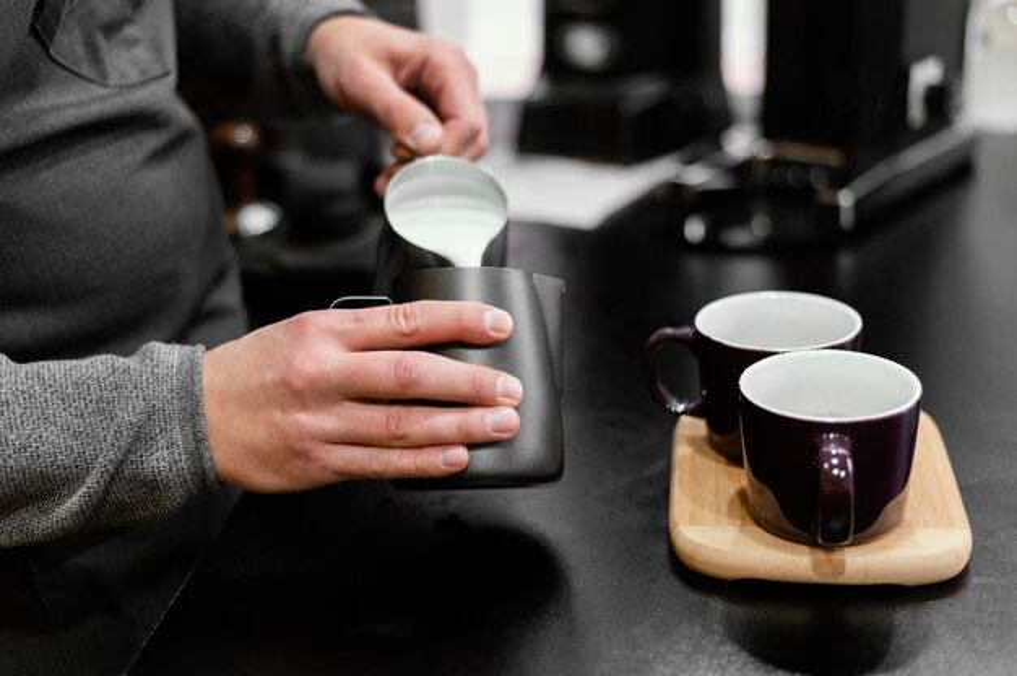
**Depth reading at the point at (x=783, y=576)? Round it.**
92 cm

**is the wooden serving board more distant from the lens than the point at (x=43, y=12)
Return a boolean.**
false

**How far away from the viewer does the point at (x=200, y=397) sit? Round it.**
95 cm

